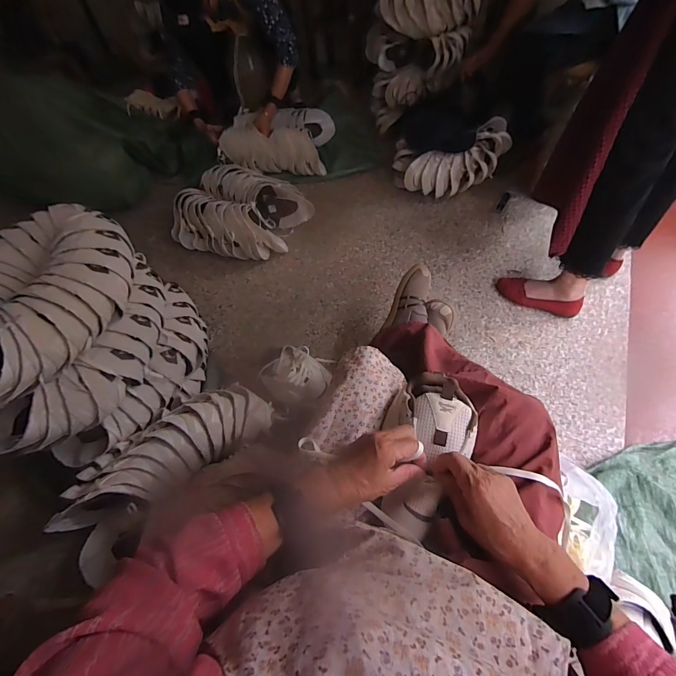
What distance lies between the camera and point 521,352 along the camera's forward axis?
3.285 feet

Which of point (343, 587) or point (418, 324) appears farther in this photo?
point (418, 324)

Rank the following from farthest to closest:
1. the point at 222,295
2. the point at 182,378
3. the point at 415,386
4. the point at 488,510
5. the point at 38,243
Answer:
the point at 222,295
the point at 182,378
the point at 38,243
the point at 415,386
the point at 488,510

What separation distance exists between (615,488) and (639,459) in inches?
4.48

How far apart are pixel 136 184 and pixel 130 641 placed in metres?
1.663

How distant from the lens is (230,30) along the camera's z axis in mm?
1472

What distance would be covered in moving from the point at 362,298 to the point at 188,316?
20.83 inches

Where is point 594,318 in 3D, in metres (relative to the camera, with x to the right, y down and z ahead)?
(0.765, -0.057, 1.045)

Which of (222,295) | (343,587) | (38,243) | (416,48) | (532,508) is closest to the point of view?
(343,587)

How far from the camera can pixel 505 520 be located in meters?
0.365

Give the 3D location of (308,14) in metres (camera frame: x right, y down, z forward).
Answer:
(-0.157, -1.726, 1.868)

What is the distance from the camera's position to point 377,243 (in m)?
1.273

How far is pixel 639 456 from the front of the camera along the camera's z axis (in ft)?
2.714

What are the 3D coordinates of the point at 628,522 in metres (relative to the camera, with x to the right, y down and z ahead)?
(0.637, 0.404, 0.767)

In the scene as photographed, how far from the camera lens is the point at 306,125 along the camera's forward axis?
5.235ft

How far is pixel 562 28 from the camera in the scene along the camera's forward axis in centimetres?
117.7

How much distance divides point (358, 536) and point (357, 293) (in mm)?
851

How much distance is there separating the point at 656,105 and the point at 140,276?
110.7 centimetres

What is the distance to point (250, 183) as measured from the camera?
1289 millimetres

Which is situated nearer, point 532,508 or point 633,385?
point 532,508

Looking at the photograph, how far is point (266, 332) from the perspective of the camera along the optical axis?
43.19 inches

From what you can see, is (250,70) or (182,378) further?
(250,70)

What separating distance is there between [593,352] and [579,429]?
0.248 meters
